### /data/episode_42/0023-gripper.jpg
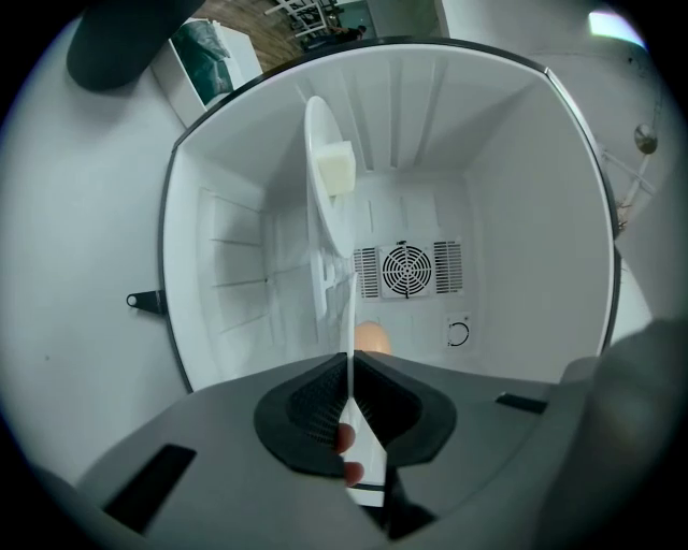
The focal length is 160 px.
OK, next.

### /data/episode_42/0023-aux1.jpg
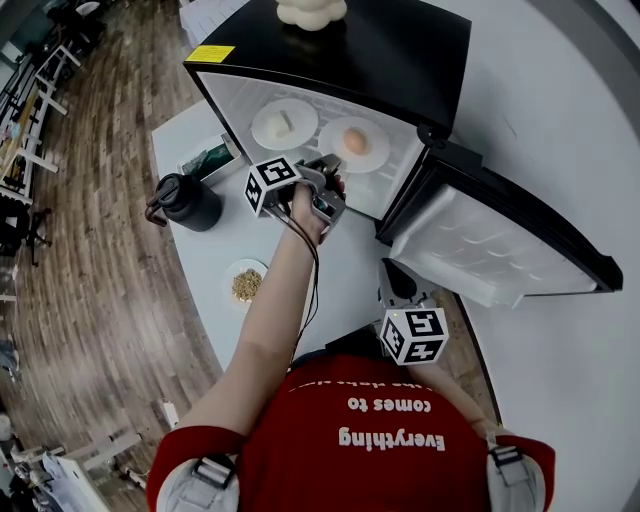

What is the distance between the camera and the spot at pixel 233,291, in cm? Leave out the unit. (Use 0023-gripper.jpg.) 21.2
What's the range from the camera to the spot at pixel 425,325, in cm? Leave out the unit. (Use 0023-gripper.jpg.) 26.5
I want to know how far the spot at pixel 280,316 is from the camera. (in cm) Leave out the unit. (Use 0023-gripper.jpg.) 31.1
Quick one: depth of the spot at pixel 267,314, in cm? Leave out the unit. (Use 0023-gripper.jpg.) 28.1
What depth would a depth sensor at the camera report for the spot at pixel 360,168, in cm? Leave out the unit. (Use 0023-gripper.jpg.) 24.3
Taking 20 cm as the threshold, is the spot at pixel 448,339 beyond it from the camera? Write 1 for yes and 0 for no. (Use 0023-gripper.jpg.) 1
